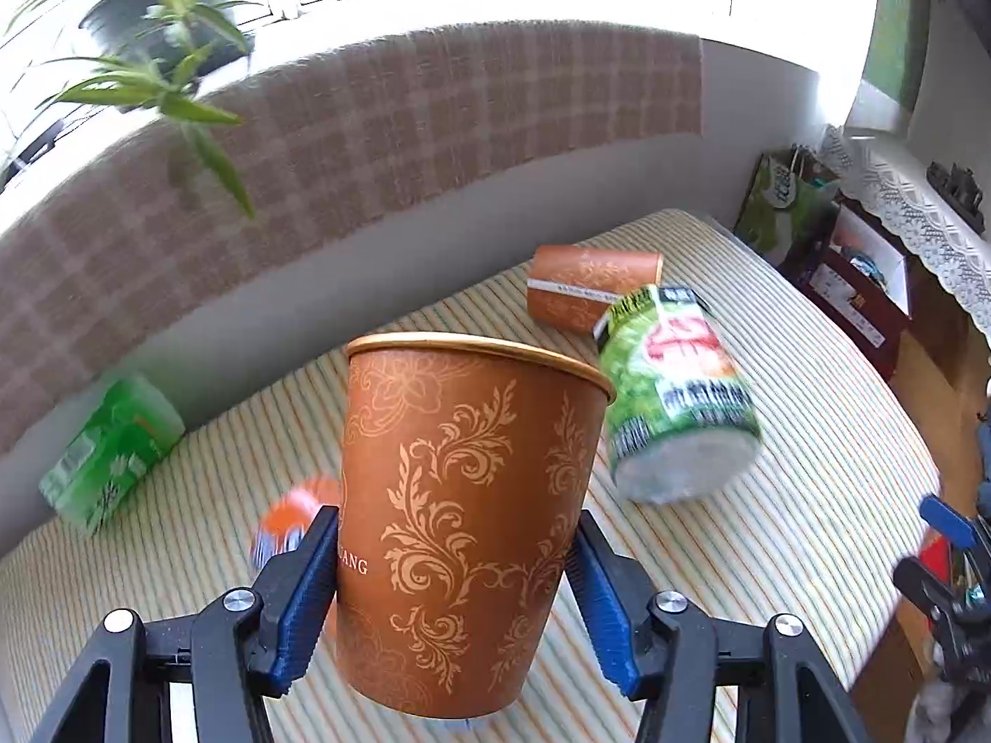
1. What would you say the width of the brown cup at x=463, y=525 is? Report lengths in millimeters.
54 millimetres.
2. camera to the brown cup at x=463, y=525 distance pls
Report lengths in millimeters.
81 millimetres.
